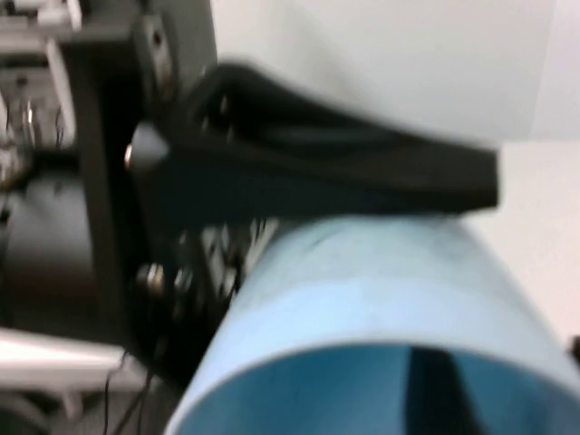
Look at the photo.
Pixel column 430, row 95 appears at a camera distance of 94.0 cm.
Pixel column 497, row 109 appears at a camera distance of 94.5 cm.
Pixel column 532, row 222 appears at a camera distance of 66.5 cm.
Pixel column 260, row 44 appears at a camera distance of 91.0 cm.
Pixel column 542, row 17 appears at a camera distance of 85.9 cm.
